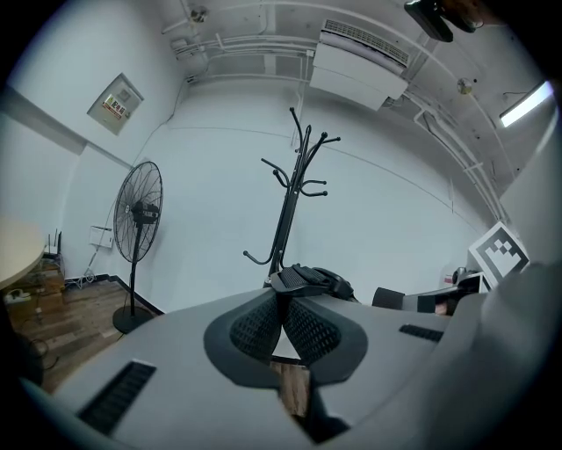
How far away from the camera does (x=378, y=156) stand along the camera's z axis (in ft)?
4.133

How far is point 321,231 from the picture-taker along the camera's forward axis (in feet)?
3.778

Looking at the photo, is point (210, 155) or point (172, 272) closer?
point (172, 272)

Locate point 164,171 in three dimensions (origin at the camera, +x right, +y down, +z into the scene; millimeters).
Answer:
(-1337, -608, 1187)

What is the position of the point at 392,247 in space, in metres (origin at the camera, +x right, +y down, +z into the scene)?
(1.185, 0.243, 1.151)

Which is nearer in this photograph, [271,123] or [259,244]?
[259,244]

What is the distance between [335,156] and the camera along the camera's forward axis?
48.78 inches

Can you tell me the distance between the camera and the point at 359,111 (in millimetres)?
1341

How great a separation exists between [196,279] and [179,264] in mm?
227

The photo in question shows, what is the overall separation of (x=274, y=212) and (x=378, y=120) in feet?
6.466

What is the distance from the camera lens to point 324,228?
3.792 ft

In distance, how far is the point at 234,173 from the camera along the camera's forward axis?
1.199 m

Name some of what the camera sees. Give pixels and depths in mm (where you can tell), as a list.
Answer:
- backpack (307, 279)
- coat rack (294, 193): 554 mm
- standing fan (138, 221)

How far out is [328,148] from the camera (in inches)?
49.19

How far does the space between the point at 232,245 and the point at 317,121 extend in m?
1.635

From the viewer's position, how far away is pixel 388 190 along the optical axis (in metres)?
1.217

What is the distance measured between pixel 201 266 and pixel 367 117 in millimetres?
2684
